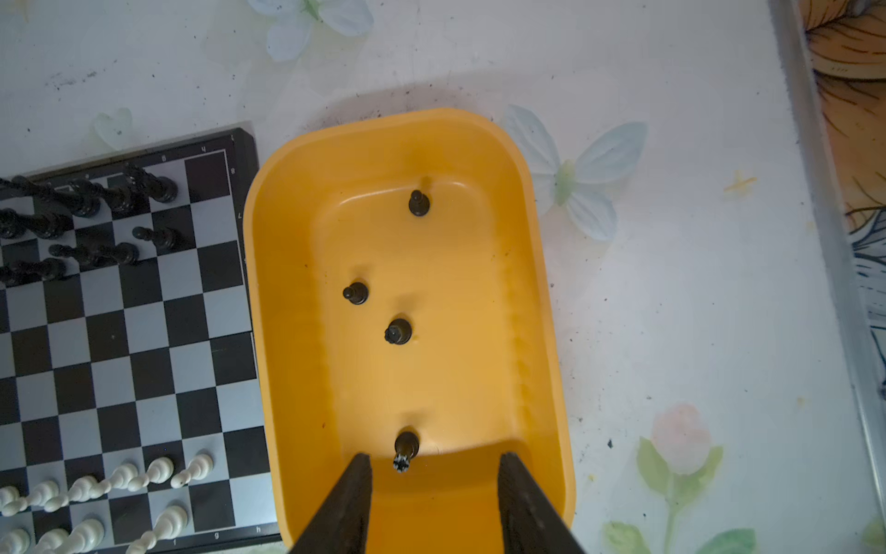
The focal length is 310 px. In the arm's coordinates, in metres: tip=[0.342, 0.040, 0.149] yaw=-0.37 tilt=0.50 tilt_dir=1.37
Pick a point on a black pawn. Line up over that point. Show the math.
Black pawn: at (164, 237)
Going straight down, the gripper lands at: (447, 370)
Offset right in the picture ≈ -0.204 m
Offset up in the picture ≈ 0.091 m
Picture right, in the arm's axes = (cos(yaw), sin(yaw)) = (cos(-0.37), sin(-0.37)) = (0.932, -0.362)
Picture up, in the arm's axes = (-sin(yaw), cos(yaw)) = (0.362, 0.932)
Move = offset right · picture right + offset up · picture up = -0.204 · (0.932, -0.362) + 0.091 · (0.362, 0.932) = (-0.157, 0.159) m
New position = tip + move = (0.342, 0.040) + (-0.157, 0.159) = (0.185, 0.199) m
Distance to move = √((-0.157)² + 0.159²) = 0.223 m
Already lined up (within 0.02 m)? 0.223 ≥ 0.02, so no
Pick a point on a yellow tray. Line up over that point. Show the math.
Yellow tray: at (450, 268)
Going straight down, the gripper lands at: (447, 370)
Offset right in the picture ≈ 0.002 m
Offset up in the picture ≈ 0.070 m
Picture right, in the arm's axes = (cos(yaw), sin(yaw)) = (cos(-0.37), sin(-0.37)) = (0.932, -0.362)
Picture up, in the arm's axes = (-sin(yaw), cos(yaw)) = (0.362, 0.932)
Move = offset right · picture right + offset up · picture up = 0.002 · (0.932, -0.362) + 0.070 · (0.362, 0.932) = (0.027, 0.065) m
New position = tip + move = (0.342, 0.040) + (0.027, 0.065) = (0.369, 0.105) m
Distance to move = √(0.027² + 0.065²) = 0.070 m
Already lined up (within 0.02 m)? 0.070 ≥ 0.02, so no
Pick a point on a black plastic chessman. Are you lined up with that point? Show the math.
Black plastic chessman: at (158, 187)
Going straight down, the gripper lands at: (447, 370)
Offset right in the picture ≈ -0.207 m
Offset up in the picture ≈ 0.125 m
Picture right, in the arm's axes = (cos(yaw), sin(yaw)) = (cos(-0.37), sin(-0.37)) = (0.932, -0.362)
Picture up, in the arm's axes = (-sin(yaw), cos(yaw)) = (0.362, 0.932)
Move = offset right · picture right + offset up · picture up = -0.207 · (0.932, -0.362) + 0.125 · (0.362, 0.932) = (-0.148, 0.191) m
New position = tip + move = (0.342, 0.040) + (-0.148, 0.191) = (0.194, 0.231) m
Distance to move = √((-0.148)² + 0.191²) = 0.242 m
Lined up (within 0.02 m)? 0.242 ≥ 0.02, so no
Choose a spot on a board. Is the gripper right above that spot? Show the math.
Board: at (127, 347)
Going straight down, the gripper lands at: (447, 370)
Offset right in the picture ≈ -0.240 m
Offset up in the picture ≈ 0.016 m
Picture right, in the arm's axes = (cos(yaw), sin(yaw)) = (cos(-0.37), sin(-0.37)) = (0.932, -0.362)
Picture up, in the arm's axes = (-sin(yaw), cos(yaw)) = (0.362, 0.932)
Move = offset right · picture right + offset up · picture up = -0.240 · (0.932, -0.362) + 0.016 · (0.362, 0.932) = (-0.218, 0.102) m
New position = tip + move = (0.342, 0.040) + (-0.218, 0.102) = (0.124, 0.142) m
Distance to move = √((-0.218)² + 0.102²) = 0.241 m
Lined up (within 0.02 m)? 0.241 ≥ 0.02, so no
